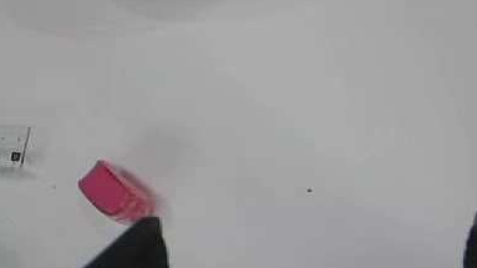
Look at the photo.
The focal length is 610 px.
Exercise: find the lateral displacement from the fingertips to the pink sharpener at 116,193. Reply in plain English.
=> 0.101 meters to the left, approximately.
What's the distance to the pink sharpener at 116,193 from the camera position? Reply in plain English.
=> Roughly 0.328 meters.
